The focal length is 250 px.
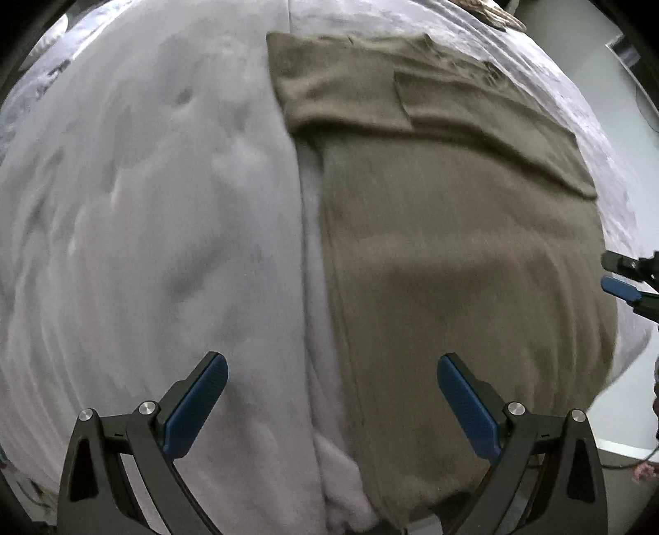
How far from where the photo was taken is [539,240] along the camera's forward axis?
0.176 m

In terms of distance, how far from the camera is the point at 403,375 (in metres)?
0.142

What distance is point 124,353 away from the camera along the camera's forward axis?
4.07 inches

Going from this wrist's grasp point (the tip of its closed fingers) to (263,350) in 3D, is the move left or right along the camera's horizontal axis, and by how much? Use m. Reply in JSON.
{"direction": "left", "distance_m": 0.034}

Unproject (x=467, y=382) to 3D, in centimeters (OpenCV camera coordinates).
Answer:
(5.0, 3.8, 7.8)

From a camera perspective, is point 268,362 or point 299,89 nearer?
point 268,362

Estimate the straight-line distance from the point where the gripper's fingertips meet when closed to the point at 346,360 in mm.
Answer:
15

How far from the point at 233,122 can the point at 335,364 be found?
0.575 ft

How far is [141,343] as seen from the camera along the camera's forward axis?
107 mm

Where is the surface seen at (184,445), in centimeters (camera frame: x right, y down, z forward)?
(-4.7, 5.3, 5.8)

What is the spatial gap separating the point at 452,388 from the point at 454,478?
0.124 meters

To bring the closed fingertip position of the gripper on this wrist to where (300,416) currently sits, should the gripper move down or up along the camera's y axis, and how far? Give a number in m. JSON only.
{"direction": "down", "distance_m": 0.038}

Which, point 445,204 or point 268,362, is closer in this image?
point 268,362

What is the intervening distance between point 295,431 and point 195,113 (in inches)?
8.82

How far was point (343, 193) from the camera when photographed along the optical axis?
152mm

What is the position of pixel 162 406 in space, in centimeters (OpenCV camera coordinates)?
(-5.5, 4.2, 6.2)

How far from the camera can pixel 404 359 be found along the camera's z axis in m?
0.143

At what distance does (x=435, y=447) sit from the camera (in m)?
0.132

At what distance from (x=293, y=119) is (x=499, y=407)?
0.206 meters

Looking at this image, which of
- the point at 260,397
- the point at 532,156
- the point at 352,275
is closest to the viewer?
the point at 260,397

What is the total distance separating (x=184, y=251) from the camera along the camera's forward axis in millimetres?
122

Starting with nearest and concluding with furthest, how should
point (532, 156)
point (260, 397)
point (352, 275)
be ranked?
1. point (260, 397)
2. point (352, 275)
3. point (532, 156)

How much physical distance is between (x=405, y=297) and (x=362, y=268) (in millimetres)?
32

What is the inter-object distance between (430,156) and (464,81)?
0.600ft

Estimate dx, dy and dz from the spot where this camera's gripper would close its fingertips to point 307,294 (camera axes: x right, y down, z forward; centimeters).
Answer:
(-1.3, -2.6, 0.9)

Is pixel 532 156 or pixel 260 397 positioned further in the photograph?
pixel 532 156

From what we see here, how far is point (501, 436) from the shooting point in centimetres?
5.1
